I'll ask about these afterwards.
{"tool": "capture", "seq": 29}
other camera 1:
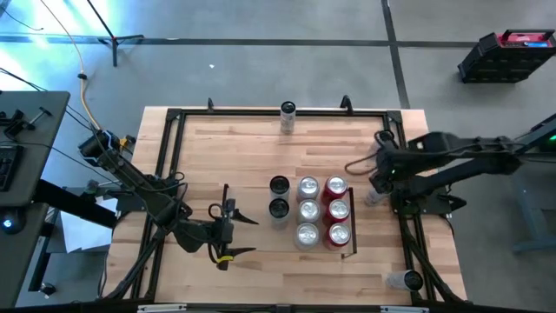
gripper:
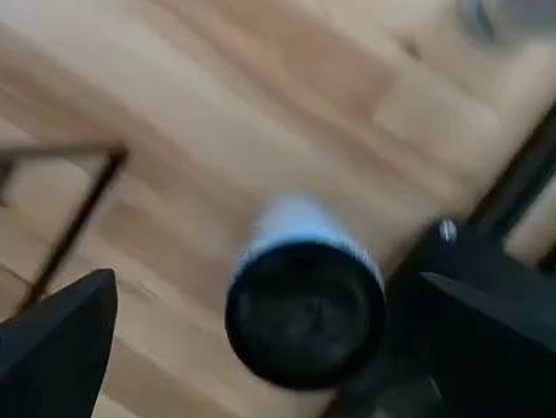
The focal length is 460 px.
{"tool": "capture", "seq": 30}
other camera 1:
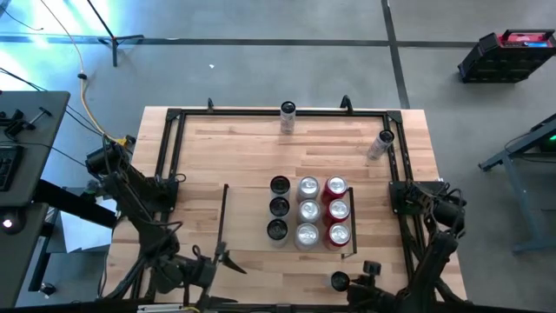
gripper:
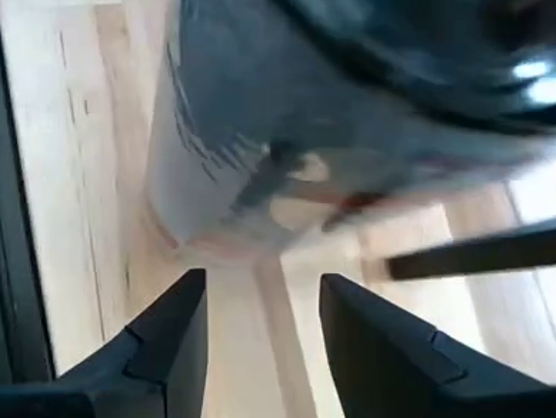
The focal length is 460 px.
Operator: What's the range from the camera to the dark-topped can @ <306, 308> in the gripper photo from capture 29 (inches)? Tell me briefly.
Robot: The depth is 6 in.
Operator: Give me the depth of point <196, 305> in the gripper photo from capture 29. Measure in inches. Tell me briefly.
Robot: 13 in from the camera.
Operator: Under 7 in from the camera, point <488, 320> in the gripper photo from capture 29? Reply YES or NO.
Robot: YES
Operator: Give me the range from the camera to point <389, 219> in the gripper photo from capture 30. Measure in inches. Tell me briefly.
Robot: Point <389, 219> in the gripper photo from capture 30 sits about 9 in away.
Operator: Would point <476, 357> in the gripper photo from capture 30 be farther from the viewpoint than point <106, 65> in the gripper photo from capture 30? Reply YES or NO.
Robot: NO
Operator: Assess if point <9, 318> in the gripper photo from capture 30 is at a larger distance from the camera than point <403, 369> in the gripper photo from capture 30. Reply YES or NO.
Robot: YES
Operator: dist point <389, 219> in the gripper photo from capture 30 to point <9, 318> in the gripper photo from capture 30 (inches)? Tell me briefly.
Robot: The distance is about 7 in.
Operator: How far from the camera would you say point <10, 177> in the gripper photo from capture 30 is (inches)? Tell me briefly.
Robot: Roughly 7 in from the viewpoint.
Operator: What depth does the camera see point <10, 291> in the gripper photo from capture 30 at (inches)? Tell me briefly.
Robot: It's roughly 6 in from the lens.
